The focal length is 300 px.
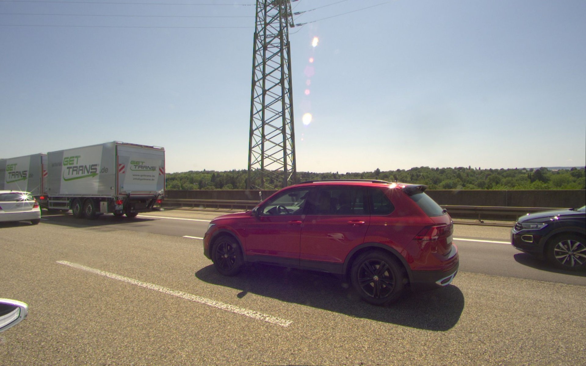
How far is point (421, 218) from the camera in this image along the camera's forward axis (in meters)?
3.76

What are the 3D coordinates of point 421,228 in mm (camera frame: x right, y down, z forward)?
(1592, 482, 3716)

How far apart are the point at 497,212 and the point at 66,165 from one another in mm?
21469

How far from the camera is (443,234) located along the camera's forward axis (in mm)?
3679

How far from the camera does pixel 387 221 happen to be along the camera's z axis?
3.90 meters

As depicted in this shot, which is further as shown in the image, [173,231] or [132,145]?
[132,145]

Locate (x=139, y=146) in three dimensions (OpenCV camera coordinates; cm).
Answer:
(-755, -198, 1467)

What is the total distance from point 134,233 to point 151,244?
8.94 feet

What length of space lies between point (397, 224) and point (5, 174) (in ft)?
92.6

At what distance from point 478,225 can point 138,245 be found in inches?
496

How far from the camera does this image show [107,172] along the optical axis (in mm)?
14210

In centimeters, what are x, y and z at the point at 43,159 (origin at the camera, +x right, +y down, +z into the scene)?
(-1524, -168, 1825)

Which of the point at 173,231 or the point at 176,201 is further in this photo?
the point at 176,201

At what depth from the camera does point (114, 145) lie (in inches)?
534

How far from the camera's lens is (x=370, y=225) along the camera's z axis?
13.1 feet

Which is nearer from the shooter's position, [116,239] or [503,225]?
[116,239]

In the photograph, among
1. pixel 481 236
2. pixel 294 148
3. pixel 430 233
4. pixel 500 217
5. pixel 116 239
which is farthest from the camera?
pixel 294 148

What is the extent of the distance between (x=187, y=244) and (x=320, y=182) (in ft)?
17.5

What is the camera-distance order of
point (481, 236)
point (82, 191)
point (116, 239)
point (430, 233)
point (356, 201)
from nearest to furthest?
1. point (430, 233)
2. point (356, 201)
3. point (116, 239)
4. point (481, 236)
5. point (82, 191)

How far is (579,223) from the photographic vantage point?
5456 mm

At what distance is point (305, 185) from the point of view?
4737 millimetres

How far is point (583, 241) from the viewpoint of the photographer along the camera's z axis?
540cm

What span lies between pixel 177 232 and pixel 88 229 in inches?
151
